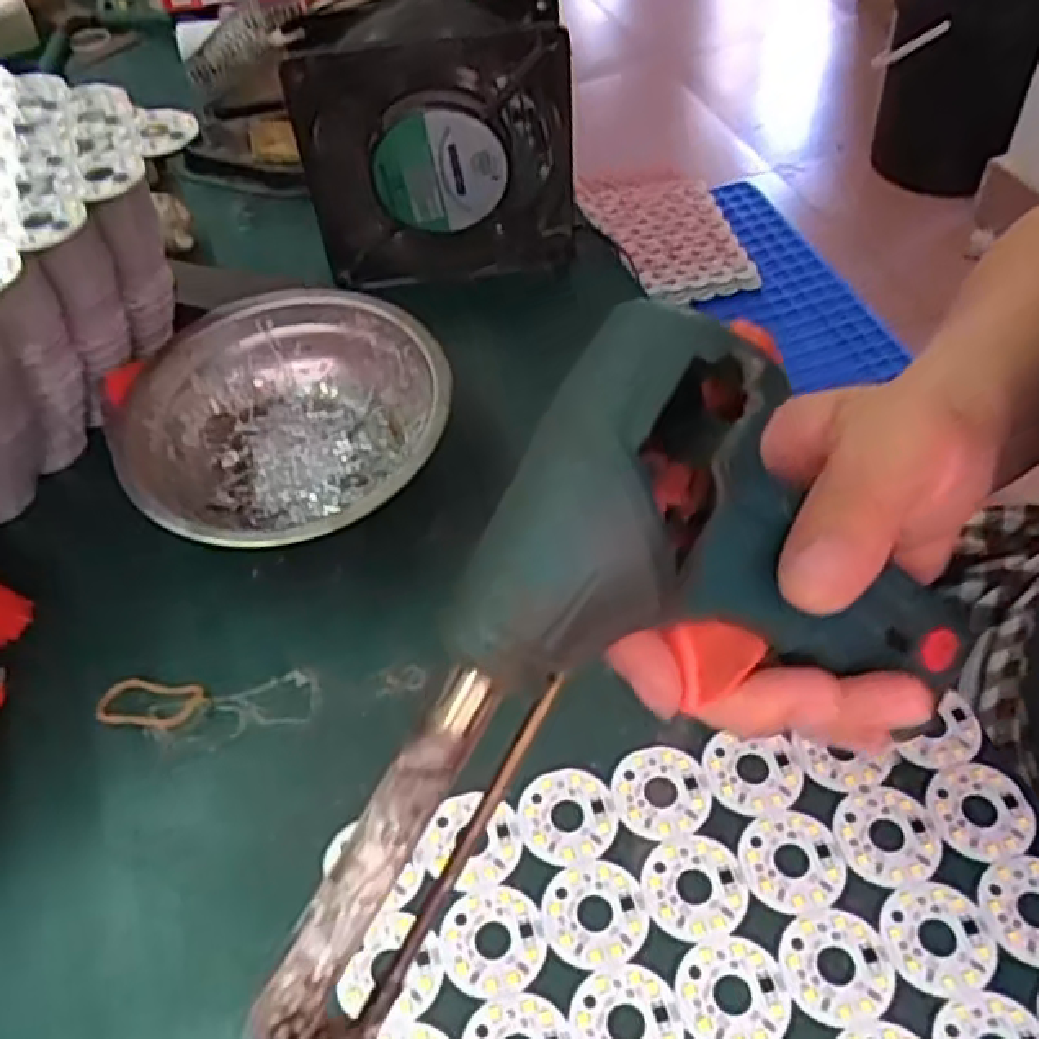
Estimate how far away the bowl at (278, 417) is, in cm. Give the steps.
Endpoints: (104, 412), (449, 412)
Real size ~ 14.0 cm
Size in pixels = 449 - 104 = 345 px
Focal length ~ 970 px
Depth = focal length * real size / size in pixels = 970 * 14.0 / 345 = 39.4 cm
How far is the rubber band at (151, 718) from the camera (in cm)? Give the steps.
Endpoints: (99, 699), (204, 710)
Real size ~ 3.7 cm
Size in pixels = sqrt((204 - 99)**2 + (710 - 699)**2) = 106 px
Depth = focal length * real size / size in pixels = 970 * 3.7 / 106 = 33.9 cm
